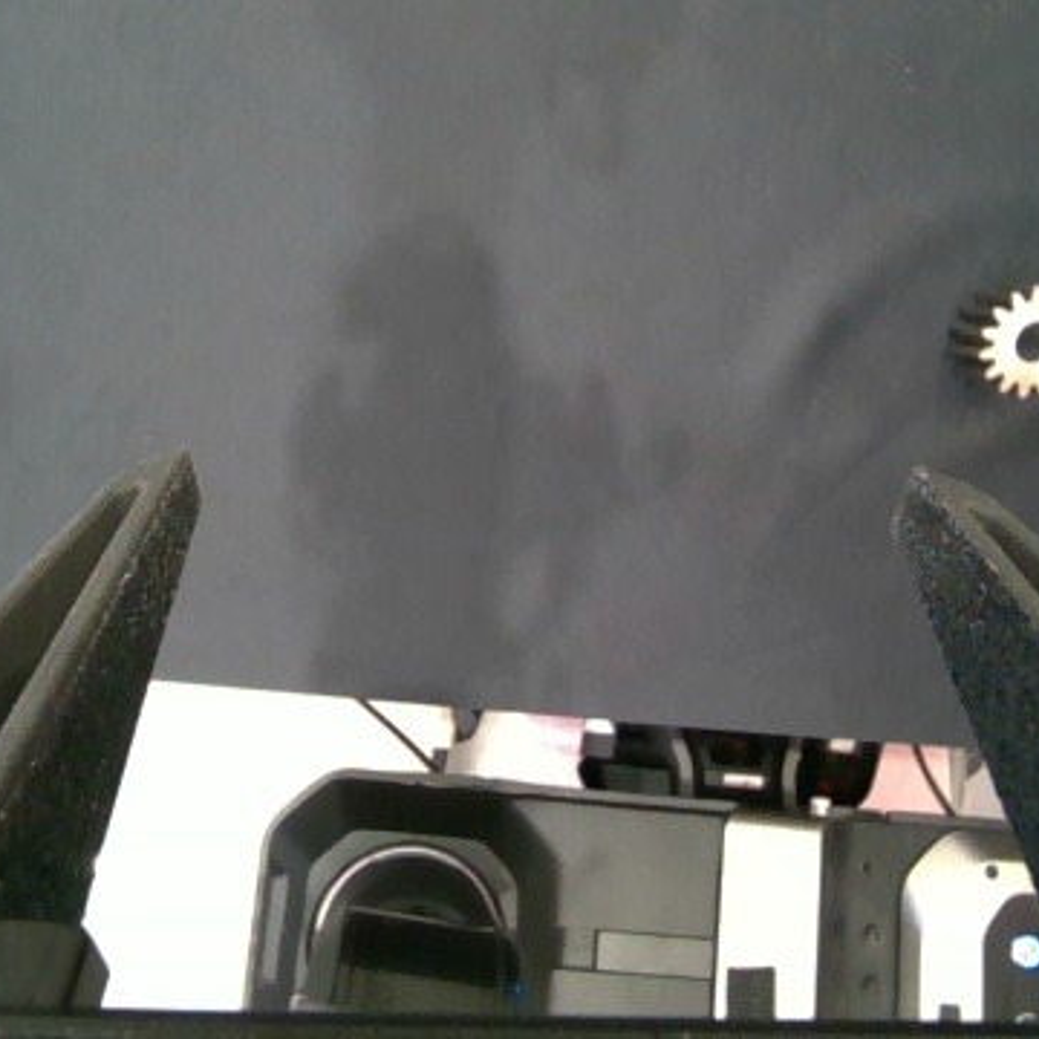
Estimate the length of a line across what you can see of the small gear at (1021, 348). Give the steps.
True size: about 3.9 cm
Endpoints: (1021, 292), (1021, 396)
Size in the image = 396 - 292 = 104 px
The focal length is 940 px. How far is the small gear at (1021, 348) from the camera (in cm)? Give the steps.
Depth = focal length * true size / size in the image = 940 * 3.9 / 104 = 35.2 cm
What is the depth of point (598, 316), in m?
0.367
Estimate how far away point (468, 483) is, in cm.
38.5
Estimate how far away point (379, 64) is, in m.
0.339
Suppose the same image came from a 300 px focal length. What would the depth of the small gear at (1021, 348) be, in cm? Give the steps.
Depth = focal length * true size / size in the image = 300 * 3.9 / 104 = 11.2 cm
